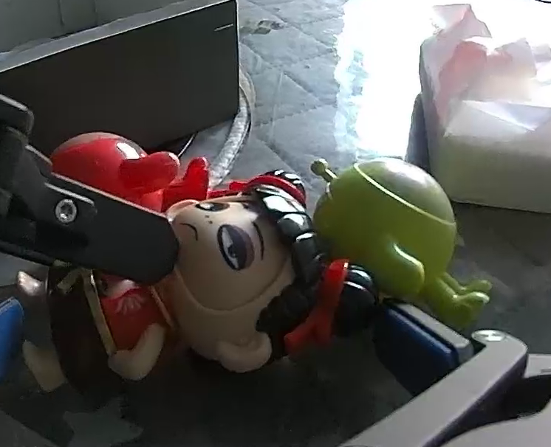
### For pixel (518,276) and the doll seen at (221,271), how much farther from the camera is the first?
2.4 in

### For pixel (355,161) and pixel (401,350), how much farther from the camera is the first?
5.9 in

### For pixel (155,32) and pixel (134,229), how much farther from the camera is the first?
4.5 in

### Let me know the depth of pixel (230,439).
6.2 in

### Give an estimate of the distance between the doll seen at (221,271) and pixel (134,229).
1.2 in

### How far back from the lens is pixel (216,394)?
6.7 in

